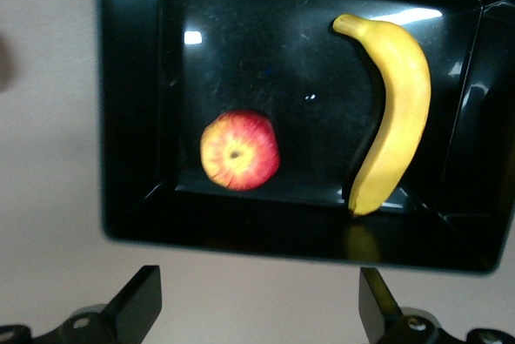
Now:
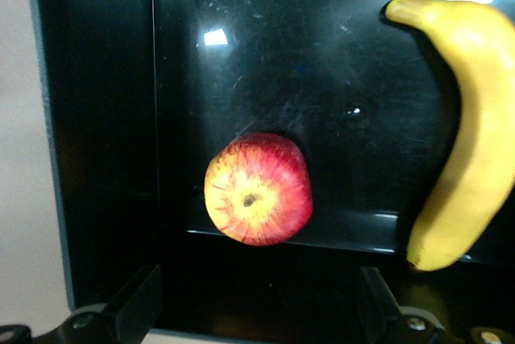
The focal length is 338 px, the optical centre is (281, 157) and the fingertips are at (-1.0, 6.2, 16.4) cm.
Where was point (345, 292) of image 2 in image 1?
[303, 227]
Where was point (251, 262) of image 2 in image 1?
[232, 209]
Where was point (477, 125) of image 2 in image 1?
[393, 107]
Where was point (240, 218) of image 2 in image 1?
[228, 167]
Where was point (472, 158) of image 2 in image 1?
[390, 129]
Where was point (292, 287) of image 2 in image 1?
[264, 224]
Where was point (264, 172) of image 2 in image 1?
[246, 134]
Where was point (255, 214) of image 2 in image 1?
[238, 164]
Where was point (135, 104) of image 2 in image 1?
[147, 85]
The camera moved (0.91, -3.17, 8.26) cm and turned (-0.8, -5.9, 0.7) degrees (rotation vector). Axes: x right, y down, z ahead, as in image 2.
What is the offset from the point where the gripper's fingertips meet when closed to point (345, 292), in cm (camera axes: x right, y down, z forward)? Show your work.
Same point in image 1: (303, 227)
Lens distortion: small
Corrected for the turn = (303, 227) rotated by (0.8, 5.9, -0.7) degrees = (339, 222)
Parallax in y = 222 - 292 = -70 px
Pixels from centre = 222 - 157 = 65 px
Depth = (focal length * move down - pixels from centre * move ahead) / parallax = (338 * (-3.17) - 65 * 8.26) / (-70) = (-1071.46 - 536.9) / (-70) = -1608.36 / (-70) = 23.0 cm
Right of the camera = (x - centre x) * depth / focal length = (345 - 281) * 23.0 / 338 = 4.4 cm
Down from the camera = (y - centre y) * depth / focal length = (292 - 157) * 23.0 / 338 = 9.2 cm
From the fingertips = (right, down, depth) - fingertips = (4.4, 9.2, 23.0) - (-1.0, 6.2, 16.4) = (5.4, 3.0, 6.6) cm
Between the fingers? no
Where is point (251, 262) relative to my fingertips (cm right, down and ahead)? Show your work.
Same point in image 1: (232, 209)
Lens distortion: small
Corrected for the turn = (232, 209) rotated by (0.8, 5.9, -0.7) degrees = (268, 204)
Parallax in y = 204 - 262 = -58 px
Pixels from centre = 204 - 157 = 47 px
Depth = (focal length * move down - pixels from centre * move ahead) / parallax = (338 * (-3.17) - 47 * 8.26) / (-58) = (-1071.46 - 388.22) / (-58) = -1459.68 / (-58) = 25.2 cm
Right of the camera = (x - centre x) * depth / focal length = (251 - 281) * 25.2 / 338 = -2.2 cm
Down from the camera = (y - centre y) * depth / focal length = (262 - 157) * 25.2 / 338 = 7.8 cm
From the fingertips = (right, down, depth) - fingertips = (-2.2, 7.8, 25.2) - (-1.0, 6.2, 16.4) = (-1.2, 1.6, 8.8) cm
Between the fingers? no
